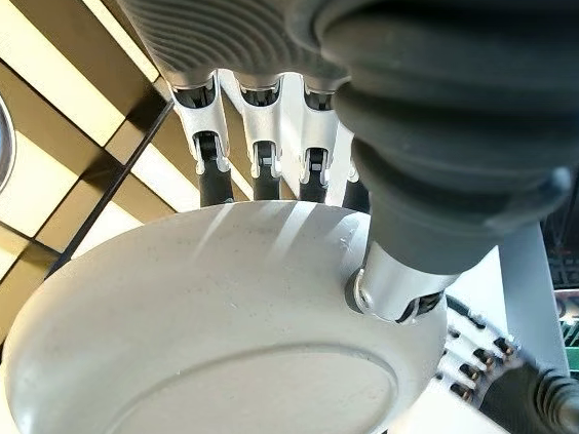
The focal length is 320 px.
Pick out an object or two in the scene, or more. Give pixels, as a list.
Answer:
- plate (224, 347)

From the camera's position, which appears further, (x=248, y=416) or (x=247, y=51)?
(x=248, y=416)

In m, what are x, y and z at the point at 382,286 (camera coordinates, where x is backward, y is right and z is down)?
(-0.093, 0.027, 0.020)

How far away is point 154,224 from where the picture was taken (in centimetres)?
11.2

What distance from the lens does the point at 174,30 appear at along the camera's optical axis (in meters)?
0.078

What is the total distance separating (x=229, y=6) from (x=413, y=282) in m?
0.077

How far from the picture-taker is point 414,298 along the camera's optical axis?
93mm

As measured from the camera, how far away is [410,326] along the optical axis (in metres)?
0.129

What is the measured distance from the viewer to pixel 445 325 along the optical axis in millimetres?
146

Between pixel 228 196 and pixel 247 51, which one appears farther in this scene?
pixel 228 196

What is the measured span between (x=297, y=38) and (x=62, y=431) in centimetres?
16.1

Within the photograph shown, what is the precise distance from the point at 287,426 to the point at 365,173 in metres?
0.151

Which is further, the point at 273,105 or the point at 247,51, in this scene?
the point at 273,105

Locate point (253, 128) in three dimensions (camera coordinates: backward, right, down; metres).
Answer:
(-0.171, -0.020, -0.046)

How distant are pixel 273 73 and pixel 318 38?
0.034 m

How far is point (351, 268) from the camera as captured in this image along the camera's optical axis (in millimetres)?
112

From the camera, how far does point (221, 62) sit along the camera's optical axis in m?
0.088

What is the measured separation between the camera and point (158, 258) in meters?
0.104
